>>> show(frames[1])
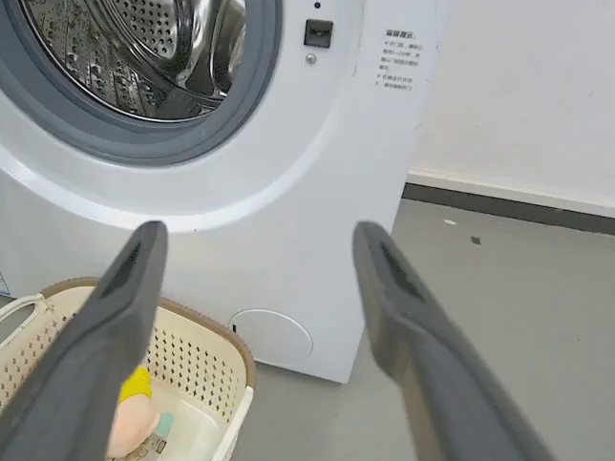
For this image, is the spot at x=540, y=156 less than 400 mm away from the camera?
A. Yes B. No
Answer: B. No
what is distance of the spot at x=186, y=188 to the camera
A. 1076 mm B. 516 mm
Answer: B. 516 mm
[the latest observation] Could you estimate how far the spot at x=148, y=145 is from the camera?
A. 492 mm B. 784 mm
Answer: A. 492 mm
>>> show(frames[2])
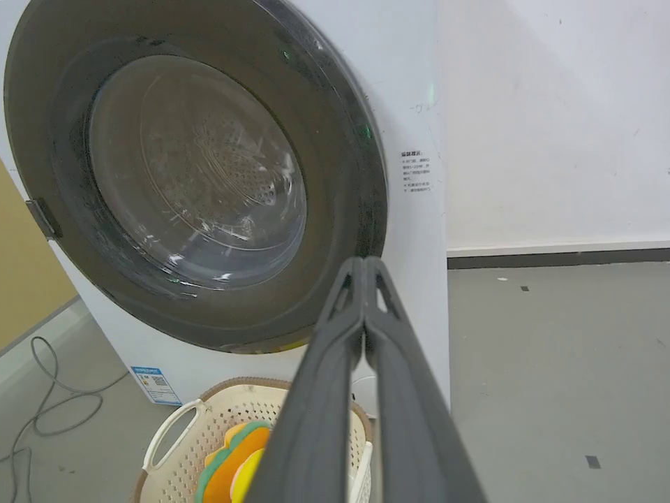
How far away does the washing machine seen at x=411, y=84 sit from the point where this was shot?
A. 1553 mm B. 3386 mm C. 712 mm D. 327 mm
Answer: D. 327 mm
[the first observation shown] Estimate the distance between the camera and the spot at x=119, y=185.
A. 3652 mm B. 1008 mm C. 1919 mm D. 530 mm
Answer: D. 530 mm
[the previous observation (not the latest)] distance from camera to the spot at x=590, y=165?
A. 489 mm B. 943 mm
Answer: B. 943 mm
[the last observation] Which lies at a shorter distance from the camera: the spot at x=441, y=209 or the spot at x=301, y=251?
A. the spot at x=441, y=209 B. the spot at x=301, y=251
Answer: A. the spot at x=441, y=209
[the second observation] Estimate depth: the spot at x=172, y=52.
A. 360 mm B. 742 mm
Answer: A. 360 mm
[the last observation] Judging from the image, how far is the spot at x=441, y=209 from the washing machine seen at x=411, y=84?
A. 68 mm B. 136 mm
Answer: B. 136 mm
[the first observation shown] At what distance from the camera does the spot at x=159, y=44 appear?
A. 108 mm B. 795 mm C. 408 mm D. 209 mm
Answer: B. 795 mm
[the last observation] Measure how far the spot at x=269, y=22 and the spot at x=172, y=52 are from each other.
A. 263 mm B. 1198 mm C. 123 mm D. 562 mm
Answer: C. 123 mm
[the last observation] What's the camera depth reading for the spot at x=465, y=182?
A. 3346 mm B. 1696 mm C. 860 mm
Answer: C. 860 mm
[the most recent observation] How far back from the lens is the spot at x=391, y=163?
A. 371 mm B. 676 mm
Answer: A. 371 mm
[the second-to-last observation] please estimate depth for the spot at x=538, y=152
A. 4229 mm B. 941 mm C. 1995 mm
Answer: B. 941 mm
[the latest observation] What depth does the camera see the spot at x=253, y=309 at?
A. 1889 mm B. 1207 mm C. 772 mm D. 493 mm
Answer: D. 493 mm
